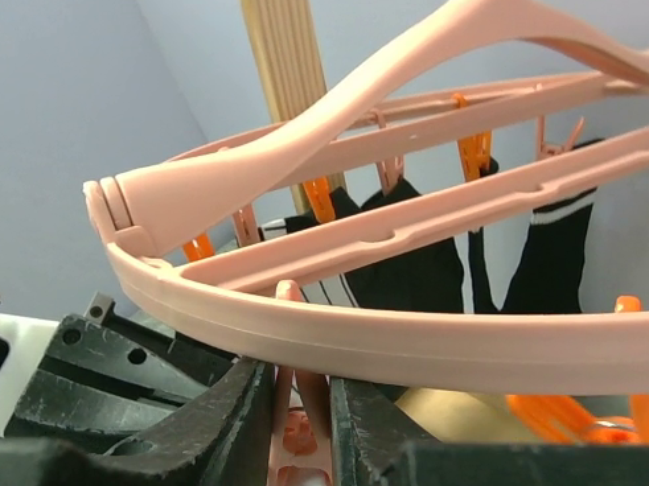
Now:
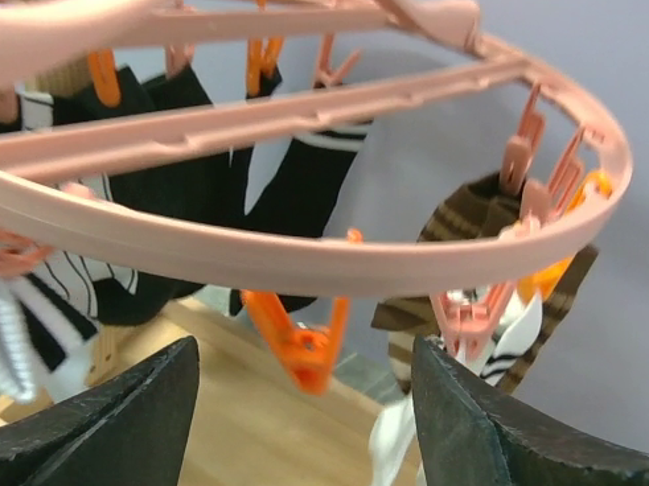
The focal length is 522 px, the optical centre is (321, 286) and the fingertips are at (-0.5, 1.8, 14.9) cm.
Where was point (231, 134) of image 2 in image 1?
[443, 220]
